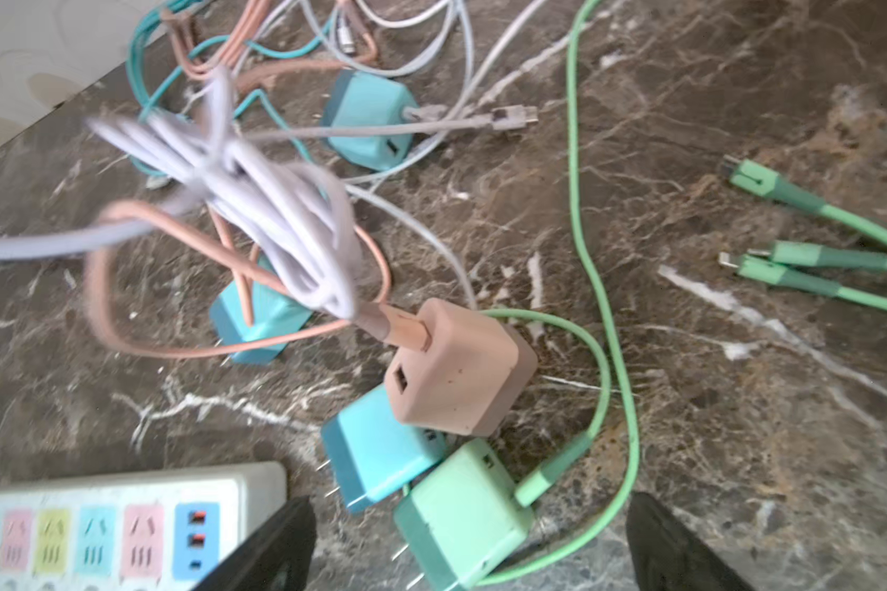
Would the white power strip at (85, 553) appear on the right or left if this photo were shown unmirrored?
left
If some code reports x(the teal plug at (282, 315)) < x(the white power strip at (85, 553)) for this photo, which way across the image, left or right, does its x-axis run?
left
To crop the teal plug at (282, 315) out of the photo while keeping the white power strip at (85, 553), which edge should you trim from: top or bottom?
top
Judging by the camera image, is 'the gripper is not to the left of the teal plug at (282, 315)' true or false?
true
